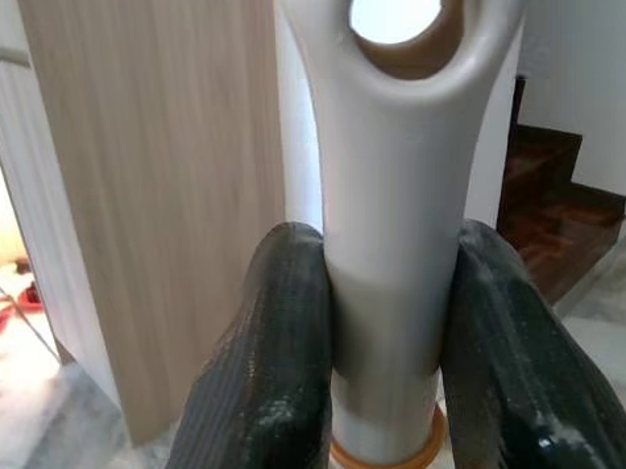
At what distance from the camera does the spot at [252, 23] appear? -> 0.995m
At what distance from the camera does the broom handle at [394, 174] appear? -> 0.065m
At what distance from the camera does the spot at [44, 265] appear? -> 1.134m
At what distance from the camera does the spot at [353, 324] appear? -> 0.082m
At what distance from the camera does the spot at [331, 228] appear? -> 0.076m
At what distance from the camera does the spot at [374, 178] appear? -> 0.066m
